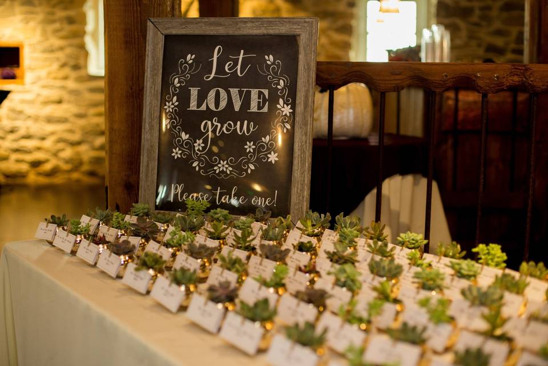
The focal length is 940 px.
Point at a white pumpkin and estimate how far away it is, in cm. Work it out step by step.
Location: (345, 112)
Opposite edges: (314, 122), (372, 103)
Size in pixels = √((372 − 314)² + (122 − 103)²) = 61 px
Physical size ≈ 25.5 cm
Distance from the camera = focal length × physical size ÷ size in pixels = 940 × 25.5 ÷ 61 = 393.0 cm
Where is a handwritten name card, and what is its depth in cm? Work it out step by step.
Location: (205, 313)
Opposite edges: (190, 301), (220, 325)
Size in pixels = √((220 − 190)² + (325 − 301)²) = 38 px
Physical size ≈ 7.3 cm
Distance from the camera = focal length × physical size ÷ size in pixels = 940 × 7.3 ÷ 38 = 180.6 cm
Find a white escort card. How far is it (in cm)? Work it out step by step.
Location: (241, 333)
Opposite edges: (224, 320), (258, 345)
Size in pixels = √((258 − 224)² + (345 − 320)²) = 42 px
Physical size ≈ 7.7 cm
Distance from the camera = focal length × physical size ÷ size in pixels = 940 × 7.7 ÷ 42 = 172.3 cm
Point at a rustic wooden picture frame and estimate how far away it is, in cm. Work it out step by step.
Location: (236, 30)
Opposite edges: (145, 91), (313, 91)
Size in pixels = 313 − 145 = 168 px
Physical size ≈ 45.9 cm
Distance from the camera = focal length × physical size ÷ size in pixels = 940 × 45.9 ÷ 168 = 256.8 cm
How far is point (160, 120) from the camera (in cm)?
261.3
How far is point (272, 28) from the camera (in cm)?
253.9
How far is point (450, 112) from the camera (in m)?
4.459
